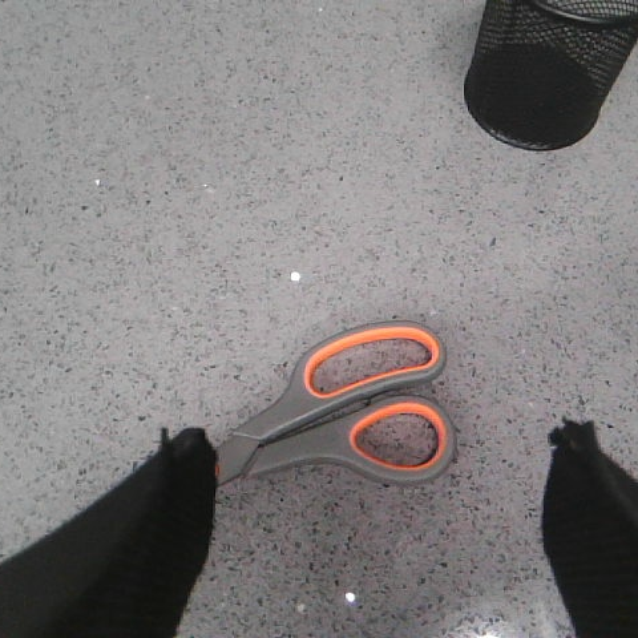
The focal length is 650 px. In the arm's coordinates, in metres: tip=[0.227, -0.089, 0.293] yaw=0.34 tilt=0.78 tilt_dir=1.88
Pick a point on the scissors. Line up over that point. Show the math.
Scissors: at (289, 435)
Going straight down, the gripper lands at: (356, 541)
Offset right in the picture ~ -0.031 m
Offset up in the picture ~ 0.044 m
Picture right, in the arm's axes = (cos(yaw), sin(yaw)) = (cos(0.34), sin(0.34)) = (0.943, 0.333)
Picture up, in the arm's axes = (-sin(yaw), cos(yaw)) = (-0.333, 0.943)
Move = offset right * picture right + offset up * picture up = -0.031 * (0.943, 0.333) + 0.044 * (-0.333, 0.943) = (-0.044, 0.031) m
Target = tip + move = (0.227, -0.089) + (-0.044, 0.031) = (0.183, -0.058) m
Distance to move = sqrt((-0.044)**2 + 0.031**2) = 0.054 m
Lined up before the move (within 0.02 m)? 0.054 >= 0.02, so no
